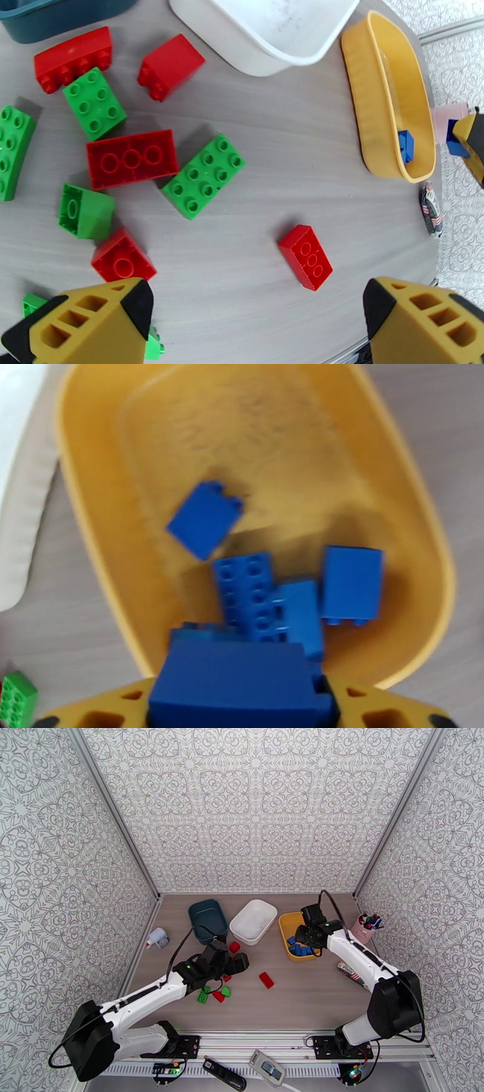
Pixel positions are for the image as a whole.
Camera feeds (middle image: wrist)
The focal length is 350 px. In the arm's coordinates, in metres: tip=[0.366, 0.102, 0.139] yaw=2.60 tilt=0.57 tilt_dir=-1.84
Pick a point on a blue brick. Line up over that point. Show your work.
Blue brick: at (233, 693)
Going straight down, the gripper lands at: (256, 694)
Offset right in the image ~ -0.001 m
Offset up in the image ~ 0.012 m
Image right, in the arm's axes = (cos(yaw), sin(yaw)) = (cos(2.60), sin(2.60)) = (-0.857, 0.516)
Image up, in the arm's axes = (-sin(yaw), cos(yaw)) = (-0.516, -0.857)
Move = offset right * image right + offset up * image up = -0.001 * (-0.857, 0.516) + 0.012 * (-0.516, -0.857) = (-0.005, -0.011) m
Target = tip + move = (0.366, 0.102) + (-0.005, -0.011) = (0.361, 0.091) m
Distance to move = sqrt((-0.005)**2 + (-0.011)**2) = 0.012 m
Lined up to begin with (within 0.02 m)? 0.012 < 0.02, so yes
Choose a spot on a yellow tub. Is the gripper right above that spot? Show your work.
Yellow tub: at (99, 393)
Going straight down, the gripper lands at: (256, 694)
Offset right in the image ~ -0.116 m
Offset up in the image ~ 0.142 m
Image right, in the arm's axes = (cos(yaw), sin(yaw)) = (cos(2.60), sin(2.60)) = (-0.857, 0.516)
Image up, in the arm's axes = (-sin(yaw), cos(yaw)) = (-0.516, -0.857)
Move = offset right * image right + offset up * image up = -0.116 * (-0.857, 0.516) + 0.142 * (-0.516, -0.857) = (0.026, -0.182) m
Target = tip + move = (0.366, 0.102) + (0.026, -0.182) = (0.392, -0.080) m
Distance to move = sqrt(0.026**2 + (-0.182)**2) = 0.184 m
Lined up (within 0.02 m)? 0.184 >= 0.02, so no
